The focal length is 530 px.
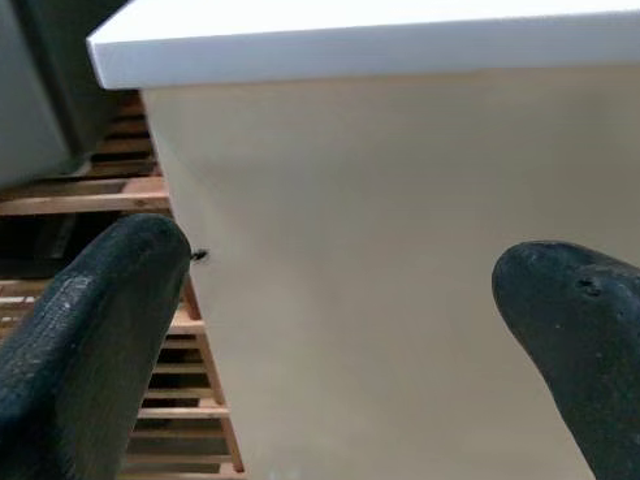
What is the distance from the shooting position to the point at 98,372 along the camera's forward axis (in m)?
0.067

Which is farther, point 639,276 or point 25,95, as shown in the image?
point 25,95

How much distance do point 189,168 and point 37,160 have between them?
0.531 ft

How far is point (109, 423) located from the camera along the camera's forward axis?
0.233 feet

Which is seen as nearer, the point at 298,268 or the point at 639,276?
the point at 639,276

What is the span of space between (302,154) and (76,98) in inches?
9.17

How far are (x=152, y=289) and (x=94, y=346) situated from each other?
2.2cm

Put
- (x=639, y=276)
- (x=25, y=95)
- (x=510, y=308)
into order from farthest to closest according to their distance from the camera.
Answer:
(x=25, y=95) → (x=510, y=308) → (x=639, y=276)

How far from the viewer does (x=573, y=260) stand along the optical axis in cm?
8.3

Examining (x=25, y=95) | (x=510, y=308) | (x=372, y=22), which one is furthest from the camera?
(x=25, y=95)

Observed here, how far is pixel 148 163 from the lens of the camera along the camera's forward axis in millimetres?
517

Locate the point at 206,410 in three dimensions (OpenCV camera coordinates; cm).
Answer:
(-15.0, 22.4, 70.4)

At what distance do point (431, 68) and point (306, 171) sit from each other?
0.125 m

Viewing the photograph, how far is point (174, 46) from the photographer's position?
1.147 feet

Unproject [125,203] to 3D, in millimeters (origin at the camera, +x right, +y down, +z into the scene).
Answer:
(-179, -34, 478)

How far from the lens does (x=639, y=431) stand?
7.0 cm

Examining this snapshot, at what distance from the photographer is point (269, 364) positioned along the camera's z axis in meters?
0.594

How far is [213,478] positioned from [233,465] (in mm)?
52

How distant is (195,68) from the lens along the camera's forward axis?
0.359 metres

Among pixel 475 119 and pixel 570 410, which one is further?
pixel 475 119

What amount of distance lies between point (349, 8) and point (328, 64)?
0.047 meters

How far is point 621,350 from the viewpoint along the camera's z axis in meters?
0.071

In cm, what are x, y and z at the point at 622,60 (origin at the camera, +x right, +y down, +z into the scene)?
(19.7, -11.7, 34.0)
